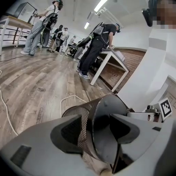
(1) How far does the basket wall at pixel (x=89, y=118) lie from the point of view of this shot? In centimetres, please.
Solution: I'd estimate 10 centimetres.
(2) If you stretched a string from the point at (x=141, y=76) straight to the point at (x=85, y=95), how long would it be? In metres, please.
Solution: Roughly 1.07 metres in a straight line.
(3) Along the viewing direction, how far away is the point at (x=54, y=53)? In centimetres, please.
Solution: Somewhere near 244 centimetres.
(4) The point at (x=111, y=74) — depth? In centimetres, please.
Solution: The point at (x=111, y=74) sits about 161 centimetres away.
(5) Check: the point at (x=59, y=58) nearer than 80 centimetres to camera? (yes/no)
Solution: no
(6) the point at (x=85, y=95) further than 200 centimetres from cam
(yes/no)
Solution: no
